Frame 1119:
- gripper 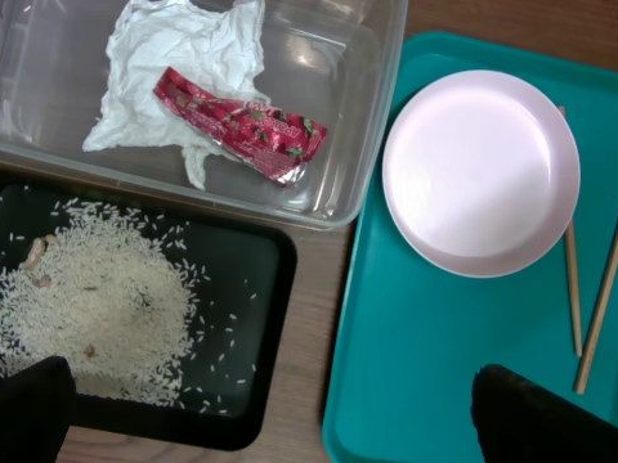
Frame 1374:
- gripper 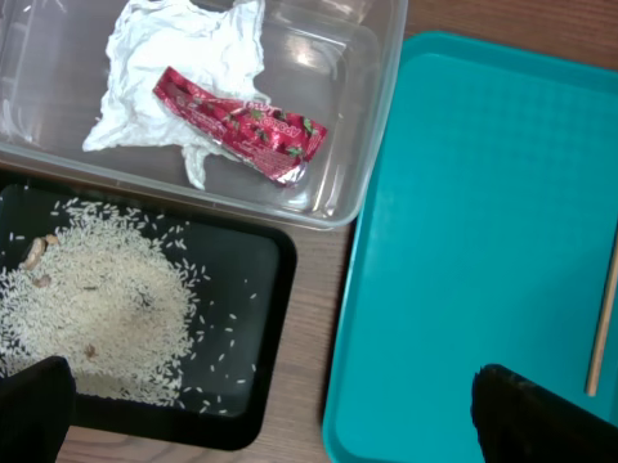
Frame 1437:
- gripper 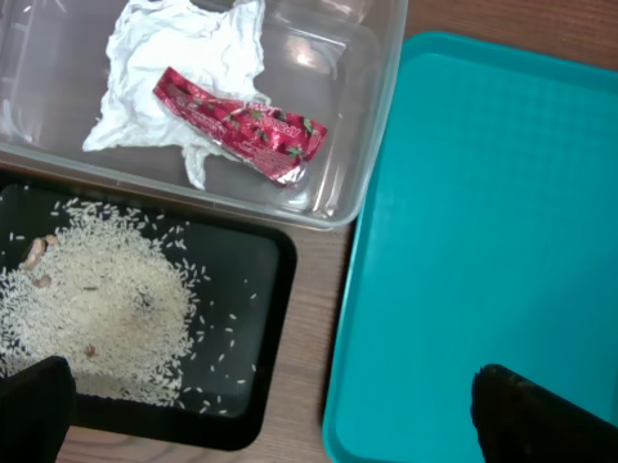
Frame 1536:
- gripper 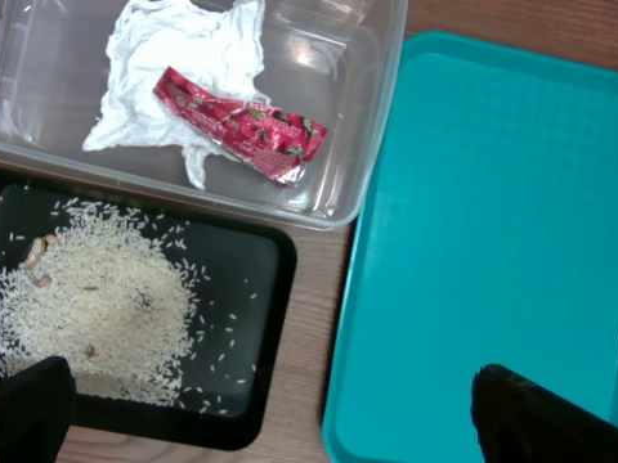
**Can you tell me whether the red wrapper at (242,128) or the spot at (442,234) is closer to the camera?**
Should be the red wrapper at (242,128).

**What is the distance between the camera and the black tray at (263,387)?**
Somewhere near 36.5 cm.

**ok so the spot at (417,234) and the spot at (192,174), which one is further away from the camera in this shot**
Probably the spot at (417,234).

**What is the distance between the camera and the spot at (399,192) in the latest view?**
I'd say 39.6 cm.

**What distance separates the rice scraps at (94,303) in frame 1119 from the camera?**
It's 34.7 cm away.

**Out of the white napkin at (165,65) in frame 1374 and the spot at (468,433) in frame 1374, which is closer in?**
The white napkin at (165,65) in frame 1374 is closer to the camera.

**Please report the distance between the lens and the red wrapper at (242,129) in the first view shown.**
33.2 cm, roughly.

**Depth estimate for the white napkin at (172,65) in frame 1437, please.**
I'd estimate 32.5 cm.

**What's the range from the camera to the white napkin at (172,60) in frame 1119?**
Maybe 32.5 cm.

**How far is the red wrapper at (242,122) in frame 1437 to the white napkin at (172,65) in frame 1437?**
~7.2 cm

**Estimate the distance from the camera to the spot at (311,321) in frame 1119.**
Maybe 38.4 cm.

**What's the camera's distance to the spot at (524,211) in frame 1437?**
It's about 41.7 cm away.

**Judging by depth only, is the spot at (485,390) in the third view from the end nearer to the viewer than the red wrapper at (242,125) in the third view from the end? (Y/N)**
Y

